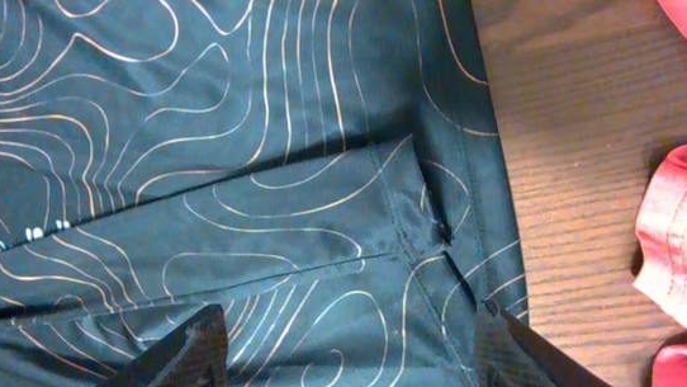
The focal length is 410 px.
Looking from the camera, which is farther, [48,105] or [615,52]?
[48,105]

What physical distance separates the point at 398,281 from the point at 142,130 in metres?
0.163

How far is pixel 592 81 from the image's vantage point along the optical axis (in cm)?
18.1

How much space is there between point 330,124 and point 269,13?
0.066m

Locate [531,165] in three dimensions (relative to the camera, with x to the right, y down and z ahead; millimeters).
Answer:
(87, -13, 189)

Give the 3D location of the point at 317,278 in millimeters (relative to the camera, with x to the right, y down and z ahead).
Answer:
(-13, 44, 215)

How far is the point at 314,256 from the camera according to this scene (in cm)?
21.4

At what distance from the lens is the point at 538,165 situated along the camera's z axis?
188 millimetres

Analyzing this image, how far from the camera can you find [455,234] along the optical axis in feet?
0.651

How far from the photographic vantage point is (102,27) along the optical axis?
0.230m

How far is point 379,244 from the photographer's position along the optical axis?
207mm

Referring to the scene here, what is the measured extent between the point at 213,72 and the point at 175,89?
2.4 cm

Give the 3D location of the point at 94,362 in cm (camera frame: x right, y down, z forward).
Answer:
(-15.0, 10.1, 24.8)

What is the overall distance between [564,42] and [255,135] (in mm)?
154

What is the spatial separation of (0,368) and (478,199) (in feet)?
1.016

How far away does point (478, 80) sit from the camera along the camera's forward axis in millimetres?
191

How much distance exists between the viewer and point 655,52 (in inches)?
6.87

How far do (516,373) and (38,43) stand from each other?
0.294m

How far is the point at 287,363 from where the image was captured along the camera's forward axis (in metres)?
0.222

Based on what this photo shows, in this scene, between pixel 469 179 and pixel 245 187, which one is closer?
pixel 469 179

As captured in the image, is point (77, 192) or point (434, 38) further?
point (77, 192)
